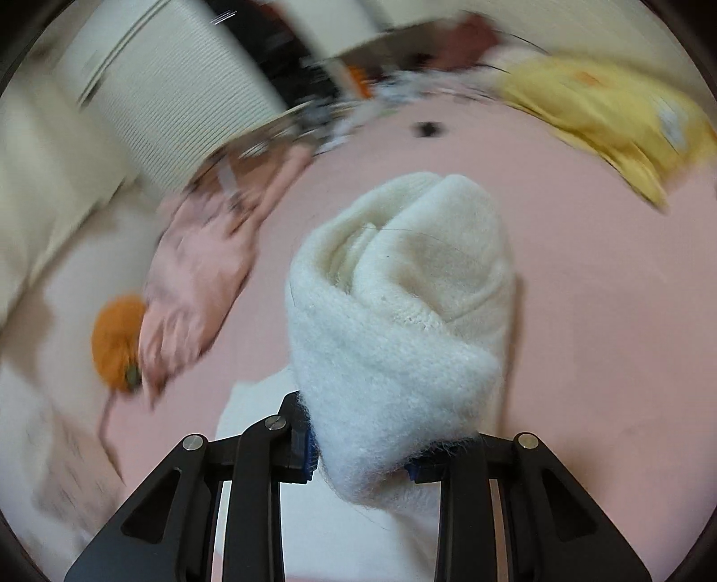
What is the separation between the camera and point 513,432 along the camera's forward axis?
0.613 feet

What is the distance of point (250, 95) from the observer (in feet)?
3.341

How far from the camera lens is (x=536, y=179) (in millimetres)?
344

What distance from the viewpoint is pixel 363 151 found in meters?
0.825

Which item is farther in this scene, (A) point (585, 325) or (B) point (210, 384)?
(B) point (210, 384)

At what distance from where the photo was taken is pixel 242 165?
3.080 ft

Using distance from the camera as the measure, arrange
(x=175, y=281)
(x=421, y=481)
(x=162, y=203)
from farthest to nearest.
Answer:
1. (x=162, y=203)
2. (x=175, y=281)
3. (x=421, y=481)

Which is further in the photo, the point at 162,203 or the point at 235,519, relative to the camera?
the point at 162,203

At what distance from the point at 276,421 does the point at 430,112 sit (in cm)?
105.5

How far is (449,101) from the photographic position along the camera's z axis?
0.793 meters

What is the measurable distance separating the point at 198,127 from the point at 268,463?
63.28 inches

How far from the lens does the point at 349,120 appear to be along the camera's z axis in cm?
112.6

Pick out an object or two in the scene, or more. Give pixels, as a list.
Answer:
- yellow garment (601,108)
- white sweater (395,323)

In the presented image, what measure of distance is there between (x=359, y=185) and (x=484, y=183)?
1.092 ft

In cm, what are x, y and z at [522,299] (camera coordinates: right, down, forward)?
(17.6, -0.2, 25.7)

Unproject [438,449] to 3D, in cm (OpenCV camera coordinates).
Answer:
(2.4, 4.3, 6.9)

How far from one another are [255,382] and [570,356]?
16.31 inches

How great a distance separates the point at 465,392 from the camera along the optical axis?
0.211ft
